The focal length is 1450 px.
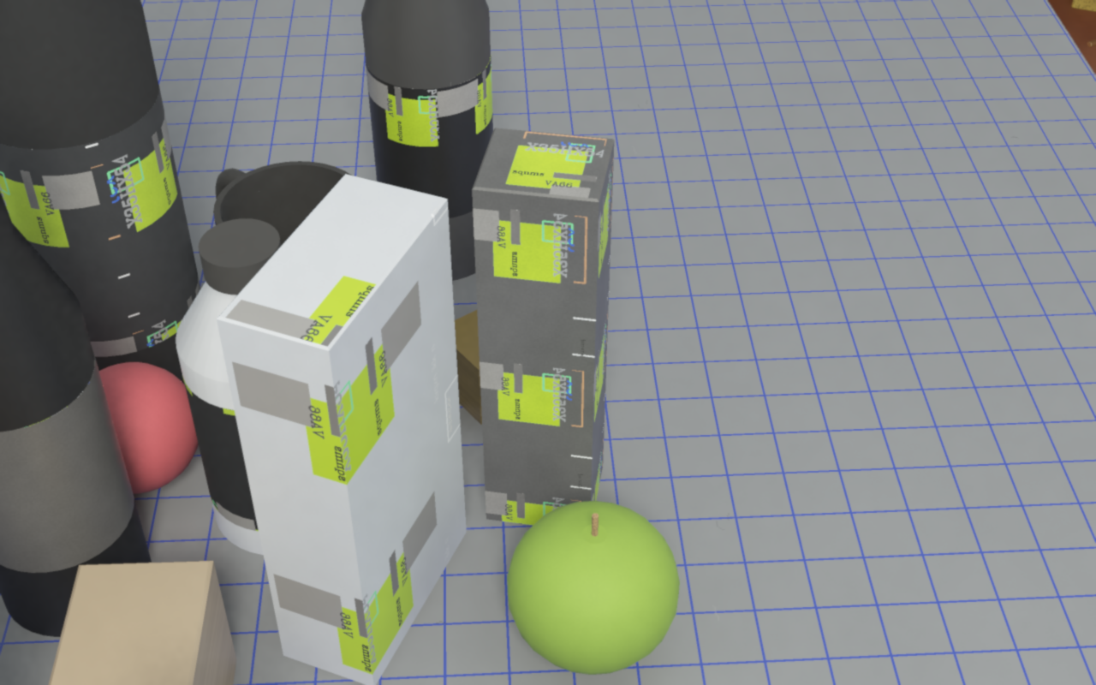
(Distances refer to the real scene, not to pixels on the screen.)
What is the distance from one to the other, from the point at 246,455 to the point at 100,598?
7.9 centimetres

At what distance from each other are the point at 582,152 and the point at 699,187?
11.58 inches

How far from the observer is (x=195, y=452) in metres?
0.656

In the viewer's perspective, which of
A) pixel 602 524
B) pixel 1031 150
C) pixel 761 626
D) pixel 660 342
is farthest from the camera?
pixel 1031 150

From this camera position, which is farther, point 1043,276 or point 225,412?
point 1043,276

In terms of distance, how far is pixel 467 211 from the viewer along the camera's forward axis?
2.377ft

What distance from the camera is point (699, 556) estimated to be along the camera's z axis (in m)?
0.610

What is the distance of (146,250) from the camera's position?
621 millimetres

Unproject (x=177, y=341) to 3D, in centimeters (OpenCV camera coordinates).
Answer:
(-14.4, -0.1, 56.2)

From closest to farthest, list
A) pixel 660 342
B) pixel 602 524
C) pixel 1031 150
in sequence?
pixel 602 524 < pixel 660 342 < pixel 1031 150

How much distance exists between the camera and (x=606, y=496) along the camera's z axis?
2.087 ft

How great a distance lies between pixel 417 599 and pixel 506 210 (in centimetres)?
16.9

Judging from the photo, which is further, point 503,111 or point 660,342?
point 503,111

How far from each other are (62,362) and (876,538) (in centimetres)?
33.8

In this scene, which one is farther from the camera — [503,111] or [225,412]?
[503,111]

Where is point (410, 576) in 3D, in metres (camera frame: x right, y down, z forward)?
(-0.054, 0.092, 0.567)

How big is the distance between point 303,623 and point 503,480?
0.345 ft

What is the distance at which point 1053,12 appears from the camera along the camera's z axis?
961 millimetres

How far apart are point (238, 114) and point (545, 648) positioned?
1.484 feet

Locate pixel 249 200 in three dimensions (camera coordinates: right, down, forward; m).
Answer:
(-0.143, -0.068, 0.694)

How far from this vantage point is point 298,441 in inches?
18.89

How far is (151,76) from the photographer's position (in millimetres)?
592

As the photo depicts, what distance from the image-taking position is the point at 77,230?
599 mm
